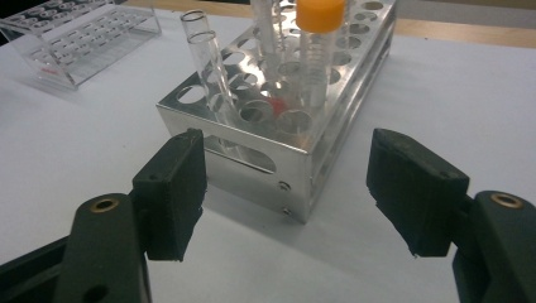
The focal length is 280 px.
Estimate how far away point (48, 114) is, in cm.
30.0
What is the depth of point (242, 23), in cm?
41.5
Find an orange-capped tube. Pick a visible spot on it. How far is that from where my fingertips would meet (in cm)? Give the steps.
Where the fingertips would meet: pixel (289, 167), depth ≈ 11.2 cm
Orange-capped tube: pixel (319, 13), depth ≈ 11.3 cm
Forward = object depth - fingertip depth = 11.3 - 11.2 = 0.1 cm
Right of the fingertips ≈ 1.2 cm
Down from the fingertips ≈ -6.4 cm
Distance = √(forward² + right² + down²) = √(0.1² + 1.2² + (-6.4)²) = 6.5 cm
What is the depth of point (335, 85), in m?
0.168
